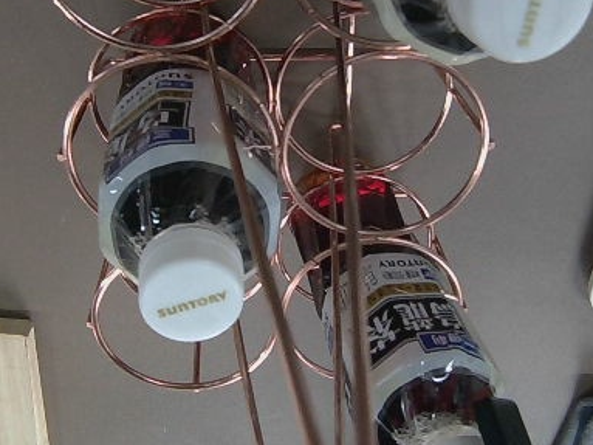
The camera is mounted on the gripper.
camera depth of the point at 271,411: 56.1 centimetres
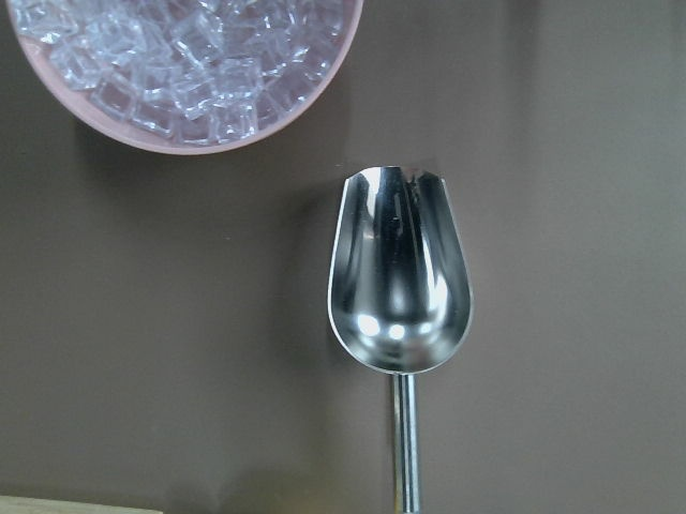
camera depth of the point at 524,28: 36.6 centimetres
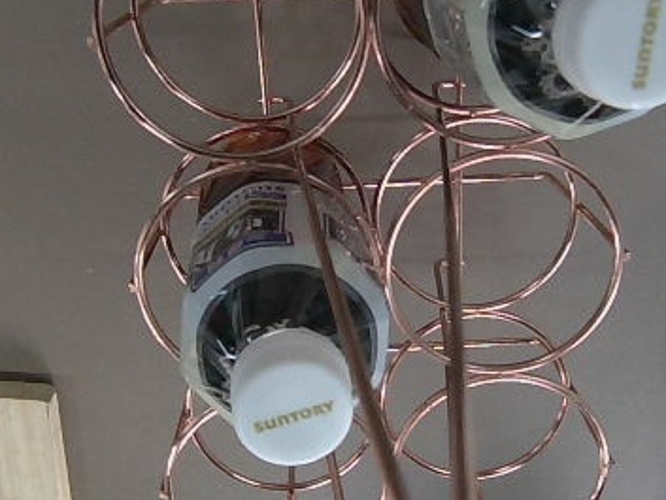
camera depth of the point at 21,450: 54.3 centimetres
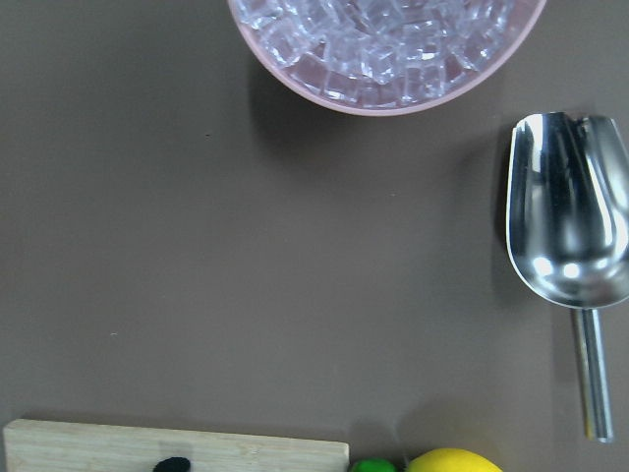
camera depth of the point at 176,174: 40.1 centimetres
